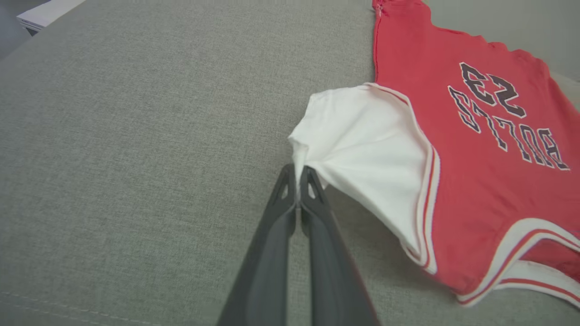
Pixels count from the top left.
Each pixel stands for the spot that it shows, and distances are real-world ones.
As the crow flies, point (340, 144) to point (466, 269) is 12 cm.
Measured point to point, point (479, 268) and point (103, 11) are 45 cm apart.
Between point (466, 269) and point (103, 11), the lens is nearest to point (466, 269).
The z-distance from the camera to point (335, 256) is 6 cm.
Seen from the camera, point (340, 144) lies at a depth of 14 cm.
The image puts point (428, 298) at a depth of 15 cm.
